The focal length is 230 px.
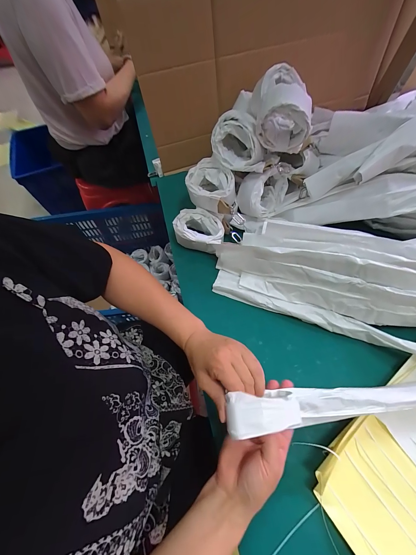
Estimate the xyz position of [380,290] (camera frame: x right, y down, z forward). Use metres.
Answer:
(0.274, 0.021, 0.360)

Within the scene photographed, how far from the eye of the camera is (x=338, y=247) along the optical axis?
1.238ft

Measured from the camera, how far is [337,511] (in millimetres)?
295

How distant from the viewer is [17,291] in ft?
0.605

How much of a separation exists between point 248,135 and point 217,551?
580mm

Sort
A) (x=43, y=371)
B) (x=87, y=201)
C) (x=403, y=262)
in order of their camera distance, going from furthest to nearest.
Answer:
1. (x=87, y=201)
2. (x=403, y=262)
3. (x=43, y=371)

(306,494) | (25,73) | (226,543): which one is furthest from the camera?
(25,73)

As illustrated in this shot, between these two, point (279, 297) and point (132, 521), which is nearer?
point (132, 521)

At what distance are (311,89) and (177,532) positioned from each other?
94.8 cm

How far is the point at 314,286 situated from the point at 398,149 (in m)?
0.250

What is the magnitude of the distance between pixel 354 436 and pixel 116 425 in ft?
1.081

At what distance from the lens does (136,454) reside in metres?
0.222

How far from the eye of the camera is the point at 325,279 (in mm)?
383

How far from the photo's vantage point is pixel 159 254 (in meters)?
1.255

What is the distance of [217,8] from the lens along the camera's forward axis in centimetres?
34.3

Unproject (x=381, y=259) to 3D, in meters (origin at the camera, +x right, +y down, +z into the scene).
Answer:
(0.272, -0.028, 0.356)

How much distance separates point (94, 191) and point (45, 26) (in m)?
0.504

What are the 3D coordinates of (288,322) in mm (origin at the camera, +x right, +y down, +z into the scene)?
(146, 83, 413)

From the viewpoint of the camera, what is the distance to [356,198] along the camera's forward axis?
41.1 cm

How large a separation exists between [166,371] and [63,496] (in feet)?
0.993

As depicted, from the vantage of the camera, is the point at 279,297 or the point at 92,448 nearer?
the point at 92,448

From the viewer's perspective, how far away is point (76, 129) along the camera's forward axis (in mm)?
761

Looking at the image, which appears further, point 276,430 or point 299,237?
point 299,237
